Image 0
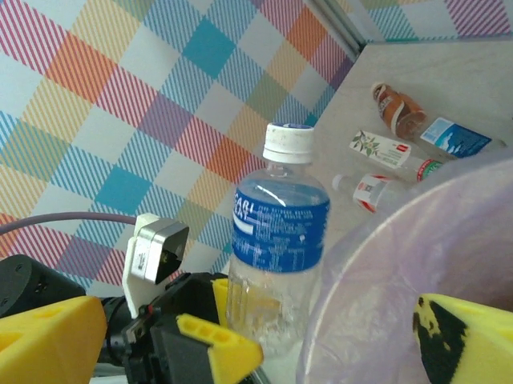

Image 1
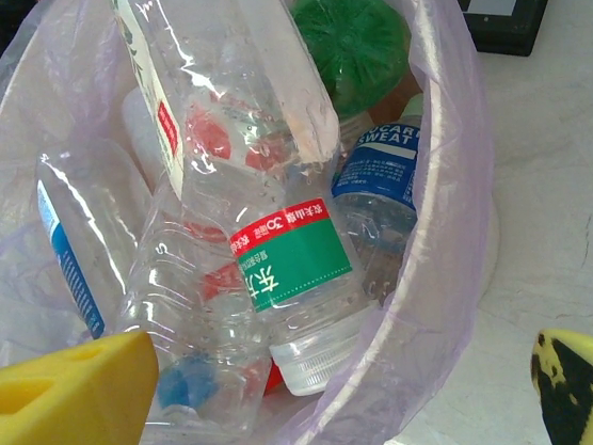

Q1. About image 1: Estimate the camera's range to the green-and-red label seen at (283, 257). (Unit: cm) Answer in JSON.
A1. {"result_cm": 13.5}

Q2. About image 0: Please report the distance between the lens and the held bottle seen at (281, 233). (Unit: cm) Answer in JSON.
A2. {"result_cm": 18.7}

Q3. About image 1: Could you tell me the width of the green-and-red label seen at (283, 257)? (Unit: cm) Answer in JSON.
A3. {"result_cm": 3.3}

